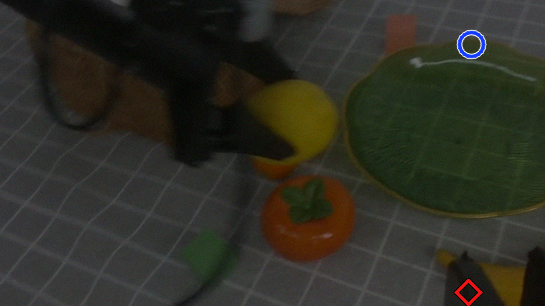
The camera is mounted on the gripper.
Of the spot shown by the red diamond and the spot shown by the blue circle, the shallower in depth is the spot shown by the red diamond.
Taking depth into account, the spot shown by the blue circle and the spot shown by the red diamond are 22.3 in apart.
